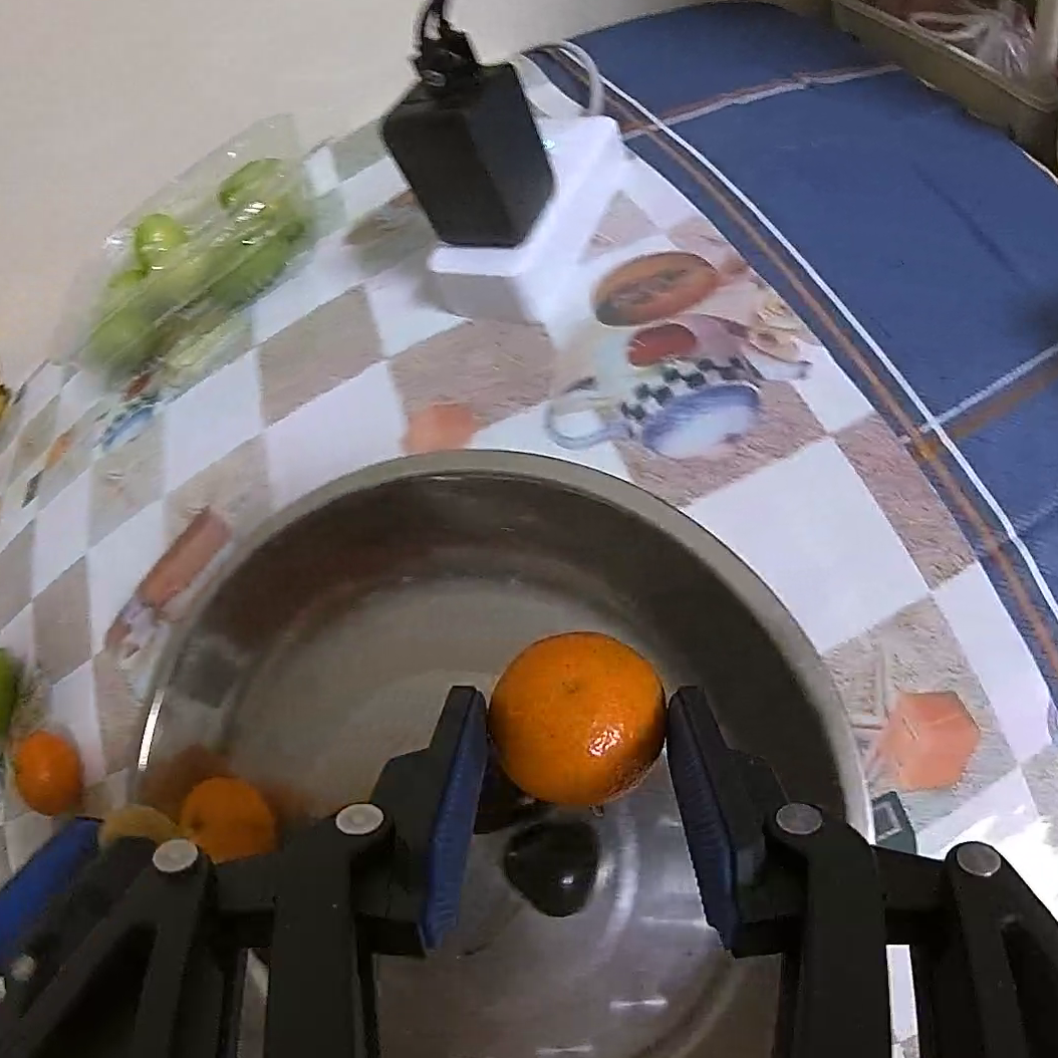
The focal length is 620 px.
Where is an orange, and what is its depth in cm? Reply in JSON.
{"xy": [575, 710], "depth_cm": 11.1}
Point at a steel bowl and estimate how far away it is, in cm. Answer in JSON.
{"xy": [598, 1032], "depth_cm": 13.7}
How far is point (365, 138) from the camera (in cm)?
33.6
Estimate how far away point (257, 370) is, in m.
0.27
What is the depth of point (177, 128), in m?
0.29
